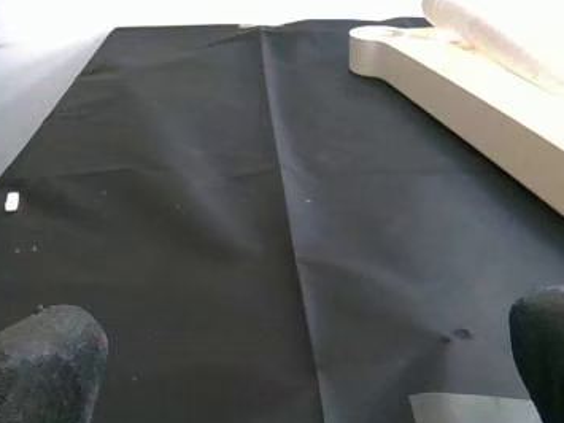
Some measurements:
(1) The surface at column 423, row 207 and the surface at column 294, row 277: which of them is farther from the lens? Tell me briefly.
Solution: Probably the surface at column 423, row 207.
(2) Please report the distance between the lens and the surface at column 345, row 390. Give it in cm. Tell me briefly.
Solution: The depth is 25.6 centimeters.
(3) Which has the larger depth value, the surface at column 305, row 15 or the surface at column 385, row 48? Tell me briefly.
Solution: It would be the surface at column 305, row 15.
